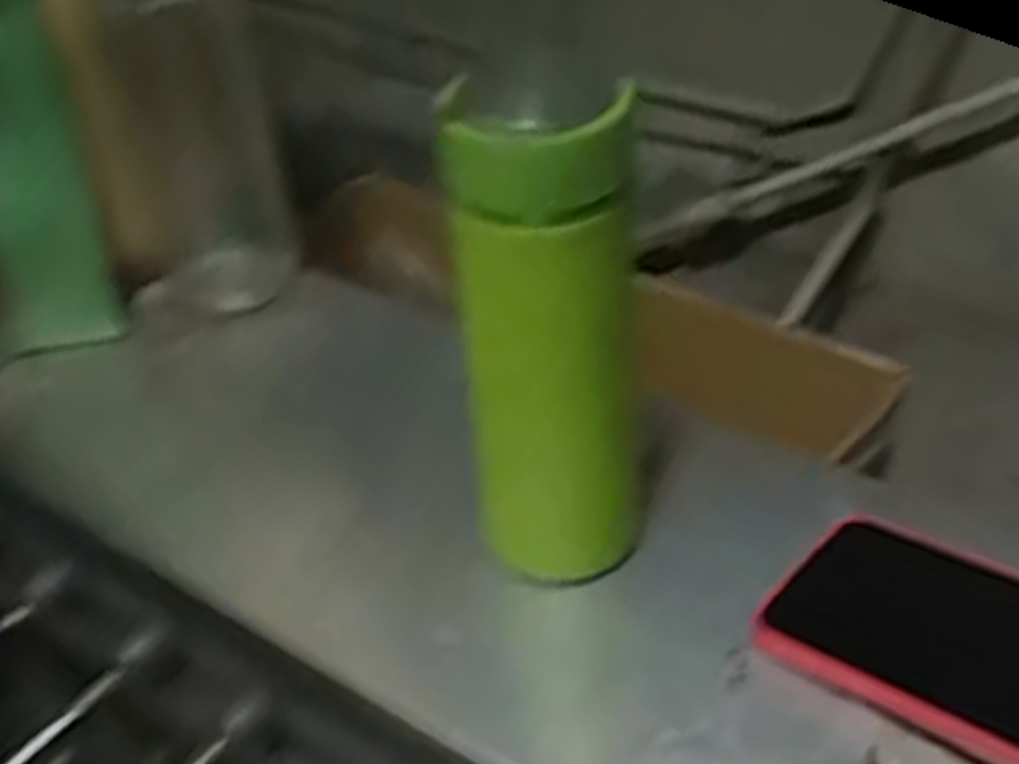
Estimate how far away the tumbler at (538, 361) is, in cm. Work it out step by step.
Edges: (535, 118), (541, 582)
True size ≈ 17.0 cm
Size in the image = sqrt((541 - 535)^2 + (582 - 118)^2) = 464 px
Focal length ≈ 1200 px
Depth = focal length * true size / size in the image = 1200 * 17.0 / 464 = 44.0 cm
